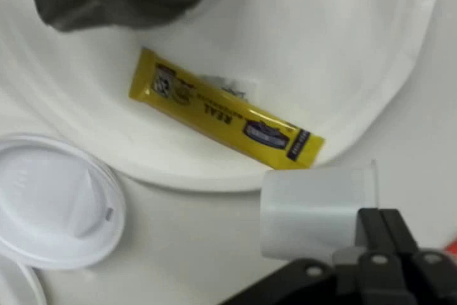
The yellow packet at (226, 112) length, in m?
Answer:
Roughly 0.108 m.
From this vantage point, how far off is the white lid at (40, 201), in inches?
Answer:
Roughly 11.1 in from the viewpoint.
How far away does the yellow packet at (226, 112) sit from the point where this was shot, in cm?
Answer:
It's about 25.3 cm away.
